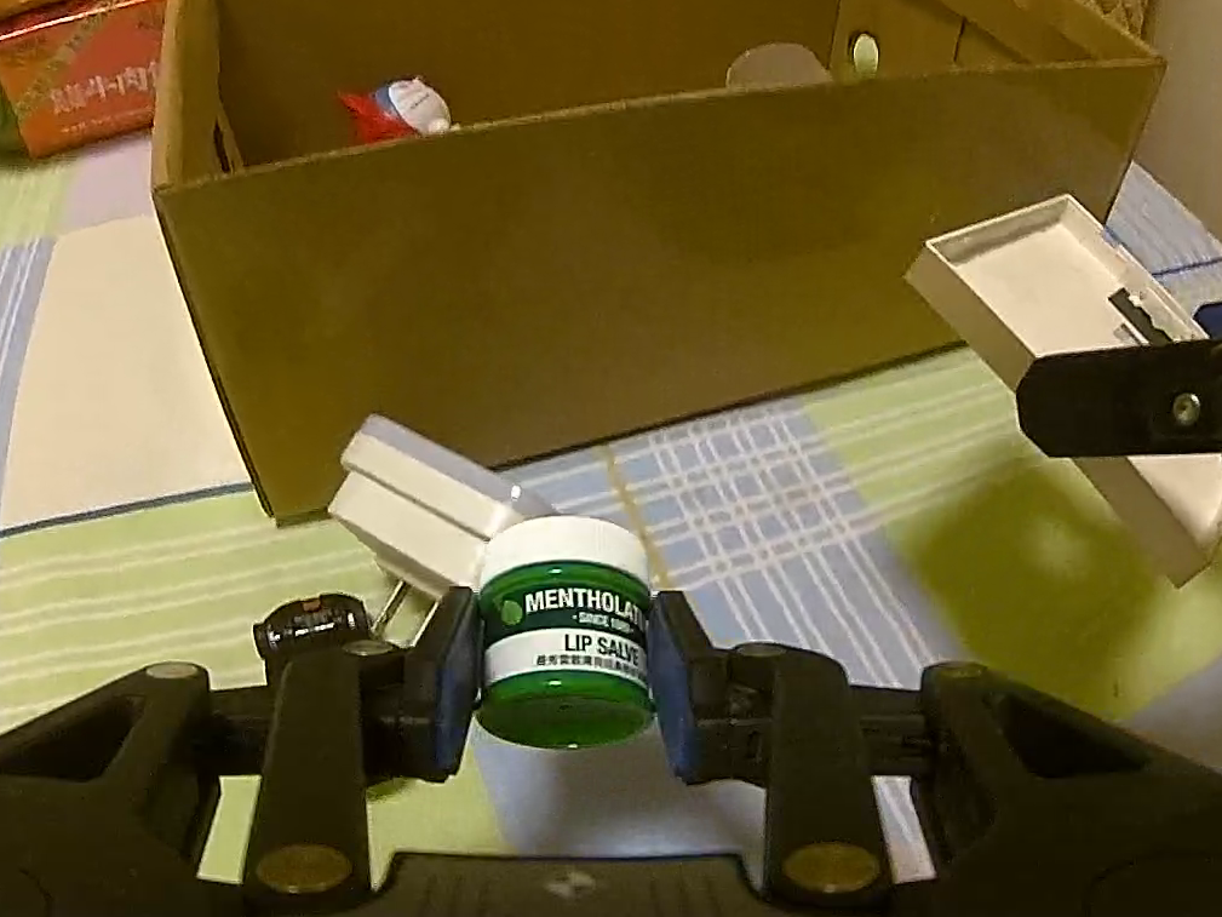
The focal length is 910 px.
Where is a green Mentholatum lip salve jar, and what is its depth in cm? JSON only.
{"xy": [562, 632], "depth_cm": 13.3}
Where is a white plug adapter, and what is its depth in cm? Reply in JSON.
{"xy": [429, 509], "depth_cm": 21.7}
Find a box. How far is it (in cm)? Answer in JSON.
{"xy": [590, 251], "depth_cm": 23.8}
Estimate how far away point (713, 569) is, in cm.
27.3
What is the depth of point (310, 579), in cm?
26.6
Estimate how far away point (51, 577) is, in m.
0.258
